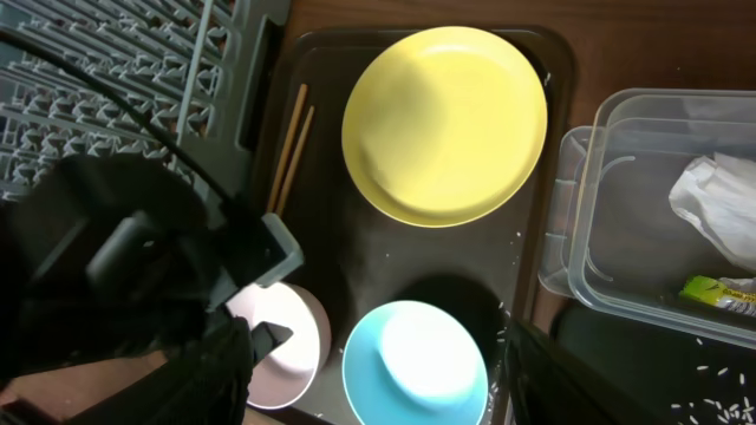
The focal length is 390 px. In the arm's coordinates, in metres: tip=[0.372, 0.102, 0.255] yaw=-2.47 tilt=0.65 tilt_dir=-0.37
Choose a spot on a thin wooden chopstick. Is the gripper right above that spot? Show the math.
Thin wooden chopstick: pixel (302, 87)
Going straight down, the gripper lands at: (482, 286)
Offset right in the picture ≈ -0.185 m
Offset up in the picture ≈ 0.208 m
Picture right, in the arm's axes = (cos(yaw), sin(yaw)) = (cos(-2.47), sin(-2.47)) = (-0.783, -0.622)
Picture up, in the arm's axes = (-sin(yaw), cos(yaw)) = (0.622, -0.783)
Move = offset right × picture right + offset up × picture up = -0.185 × (-0.783, -0.622) + 0.208 × (0.622, -0.783) = (0.274, -0.048) m
Goal = tip + move = (0.372, 0.102) + (0.274, -0.048) = (0.646, 0.054) m
Distance to move = √(0.274² + (-0.048)²) = 0.278 m
Lined up (within 0.02 m)? 0.278 ≥ 0.02, so no
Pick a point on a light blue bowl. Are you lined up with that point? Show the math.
Light blue bowl: pixel (384, 406)
Going straight down, the gripper lands at: (482, 286)
Offset right in the picture ≈ -0.083 m
Offset up in the picture ≈ -0.106 m
Picture right, in the arm's axes = (cos(yaw), sin(yaw)) = (cos(-2.47), sin(-2.47)) = (-0.783, -0.622)
Picture up, in the arm's axes = (-sin(yaw), cos(yaw)) = (0.622, -0.783)
Move = offset right × picture right + offset up × picture up = -0.083 × (-0.783, -0.622) + (-0.106) × (0.622, -0.783) = (-0.001, 0.135) m
Goal = tip + move = (0.372, 0.102) + (-0.001, 0.135) = (0.371, 0.237) m
Distance to move = √((-0.001)² + 0.135²) = 0.135 m
Lined up (within 0.02 m)? 0.135 ≥ 0.02, so no
